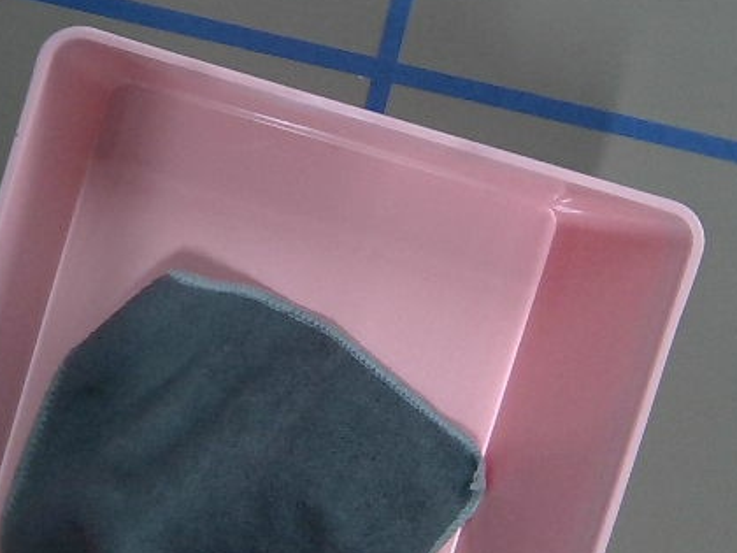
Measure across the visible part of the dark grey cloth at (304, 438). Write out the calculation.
Real size: about 20.8 cm
Edges: (30, 438), (467, 438)
Apparent size = 467 - 30 = 437 px
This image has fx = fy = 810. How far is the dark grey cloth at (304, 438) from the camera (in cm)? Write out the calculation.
Distance = focal length * real size / apparent size = 810 * 20.8 / 437 = 38.6 cm
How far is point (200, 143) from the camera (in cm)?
37.8
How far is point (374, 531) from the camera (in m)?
0.39
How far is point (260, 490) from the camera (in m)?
0.37
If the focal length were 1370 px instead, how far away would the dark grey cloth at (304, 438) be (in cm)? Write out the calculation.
Distance = focal length * real size / apparent size = 1370 * 20.8 / 437 = 65.2 cm
